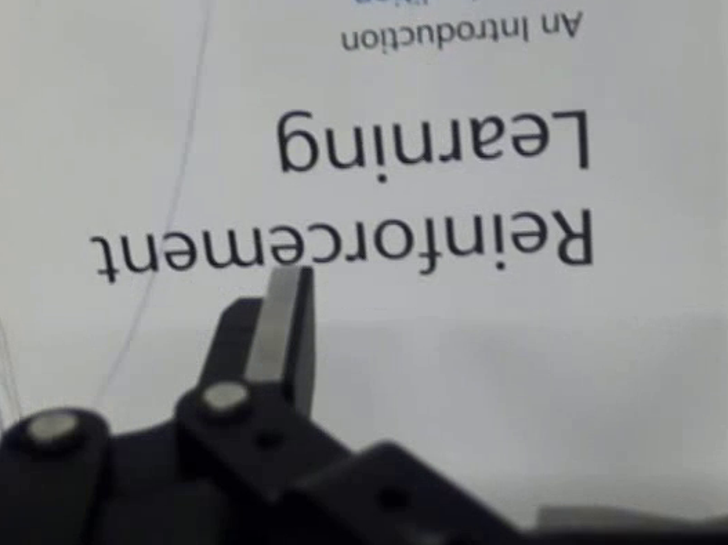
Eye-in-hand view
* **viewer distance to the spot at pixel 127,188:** 8.2 in.
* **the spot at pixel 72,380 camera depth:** 8.9 in.
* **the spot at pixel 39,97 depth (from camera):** 8.1 in.
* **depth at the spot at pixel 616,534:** 3.6 in.
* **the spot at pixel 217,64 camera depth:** 7.7 in.
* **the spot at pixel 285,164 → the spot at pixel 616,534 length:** 4.9 in.
